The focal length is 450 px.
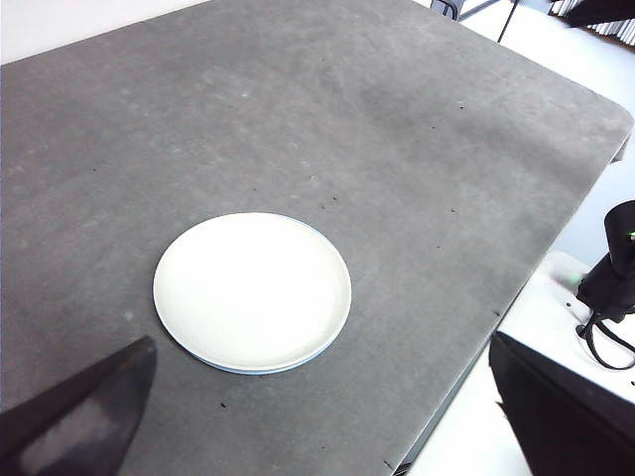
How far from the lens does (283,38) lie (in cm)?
86.0

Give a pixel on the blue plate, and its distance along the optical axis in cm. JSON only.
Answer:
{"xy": [239, 370], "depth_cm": 43.3}

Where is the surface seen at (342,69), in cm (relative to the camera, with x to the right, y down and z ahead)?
(3.2, -30.6, 81.8)

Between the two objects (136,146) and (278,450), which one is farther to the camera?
(136,146)

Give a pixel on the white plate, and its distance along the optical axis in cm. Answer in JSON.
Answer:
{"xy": [253, 292], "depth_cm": 49.5}

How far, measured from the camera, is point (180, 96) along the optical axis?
700 mm

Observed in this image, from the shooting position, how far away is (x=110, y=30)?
2.588 feet

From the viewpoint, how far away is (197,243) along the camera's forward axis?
51.0 cm

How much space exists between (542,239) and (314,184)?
32.1cm

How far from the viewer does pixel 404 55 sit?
0.884m

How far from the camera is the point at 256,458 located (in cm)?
39.5

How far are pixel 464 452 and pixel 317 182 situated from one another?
370 millimetres

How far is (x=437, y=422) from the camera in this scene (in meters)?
0.441

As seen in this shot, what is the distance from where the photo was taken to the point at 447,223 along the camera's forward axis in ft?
2.002

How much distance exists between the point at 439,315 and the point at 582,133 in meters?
0.511

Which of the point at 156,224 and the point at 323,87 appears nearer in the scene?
the point at 156,224

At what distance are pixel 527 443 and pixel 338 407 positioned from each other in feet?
1.156

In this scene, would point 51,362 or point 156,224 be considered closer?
point 51,362

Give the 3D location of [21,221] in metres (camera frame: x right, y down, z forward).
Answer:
(-0.345, -0.019, 0.514)
